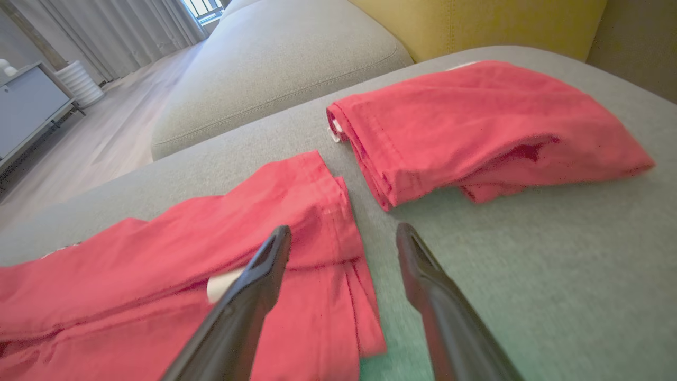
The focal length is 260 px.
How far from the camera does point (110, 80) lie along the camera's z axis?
9.791ft

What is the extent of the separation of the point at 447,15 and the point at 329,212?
0.434 metres

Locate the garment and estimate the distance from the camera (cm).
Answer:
[158,274], 15.3 cm

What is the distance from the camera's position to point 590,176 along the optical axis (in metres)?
0.137

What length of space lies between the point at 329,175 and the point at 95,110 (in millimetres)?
3127

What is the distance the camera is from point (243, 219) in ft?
0.549

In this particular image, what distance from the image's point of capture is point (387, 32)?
51.2 cm

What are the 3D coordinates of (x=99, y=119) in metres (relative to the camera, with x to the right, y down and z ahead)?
(-1.915, -0.734, 2.006)

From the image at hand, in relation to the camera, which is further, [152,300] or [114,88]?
[114,88]

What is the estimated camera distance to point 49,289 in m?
0.176

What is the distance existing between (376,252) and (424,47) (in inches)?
18.11

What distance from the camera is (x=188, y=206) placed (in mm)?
202

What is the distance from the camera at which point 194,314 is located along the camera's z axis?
0.474ft

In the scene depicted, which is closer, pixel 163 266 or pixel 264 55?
pixel 163 266

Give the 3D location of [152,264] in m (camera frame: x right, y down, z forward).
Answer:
(-0.121, 0.034, 0.166)

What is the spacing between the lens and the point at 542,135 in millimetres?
123

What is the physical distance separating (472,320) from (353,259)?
0.269 ft
